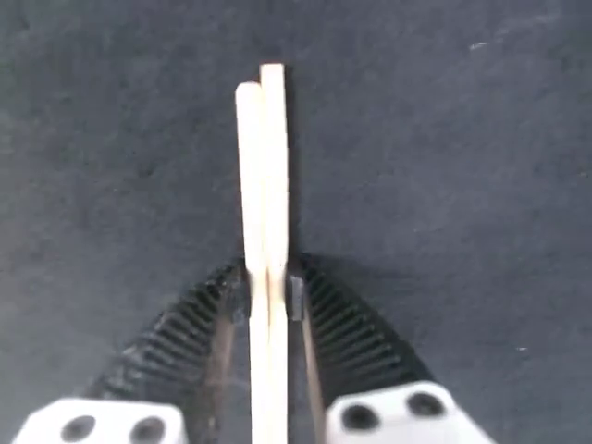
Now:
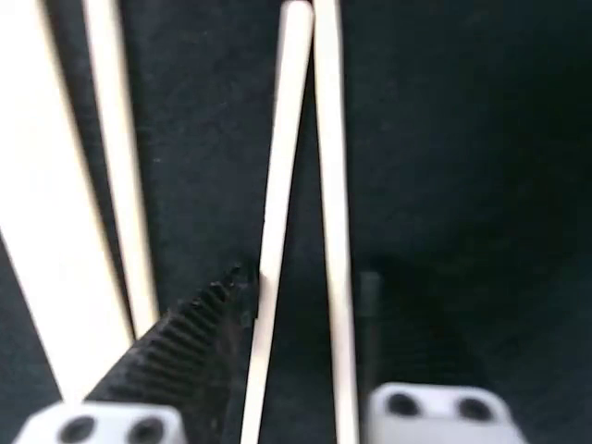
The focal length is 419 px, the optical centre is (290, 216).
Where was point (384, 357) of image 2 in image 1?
on the gripper
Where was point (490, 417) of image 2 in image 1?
on the gripper
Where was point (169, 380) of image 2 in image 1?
on the gripper
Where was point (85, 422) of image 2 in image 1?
on the gripper
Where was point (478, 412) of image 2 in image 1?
on the gripper
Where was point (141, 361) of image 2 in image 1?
on the gripper
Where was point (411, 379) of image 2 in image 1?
on the gripper
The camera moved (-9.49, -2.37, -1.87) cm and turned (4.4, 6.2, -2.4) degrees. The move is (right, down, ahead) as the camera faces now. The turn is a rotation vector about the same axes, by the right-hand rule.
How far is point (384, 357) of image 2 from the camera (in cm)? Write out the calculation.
Same point in image 1: it moves with the camera, so can't triangulate
Depth ≈ 8.8 cm
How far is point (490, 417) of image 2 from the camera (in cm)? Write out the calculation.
Same point in image 1: it moves with the camera, so can't triangulate
Depth ≈ 7.3 cm
